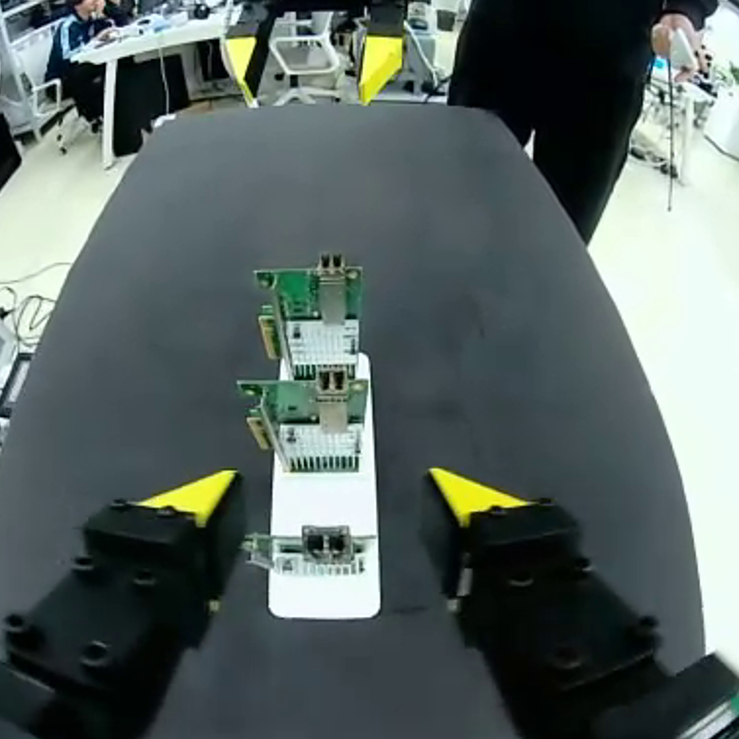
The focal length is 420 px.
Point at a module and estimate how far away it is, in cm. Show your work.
Position in the image: (312, 316)
Edge pixels: (259, 321), (360, 313)
Size in pixels = sqrt((360 - 259)^2 + (321 - 313)^2) = 101 px
Actual size: about 6.9 cm
Distance = focal length * actual size / size in pixels = 420 * 6.9 / 101 = 28.7 cm
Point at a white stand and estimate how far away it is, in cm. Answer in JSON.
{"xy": [320, 498], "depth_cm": 29.7}
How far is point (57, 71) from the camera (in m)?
1.989
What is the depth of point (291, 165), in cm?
57.4
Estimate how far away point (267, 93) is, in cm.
228.4
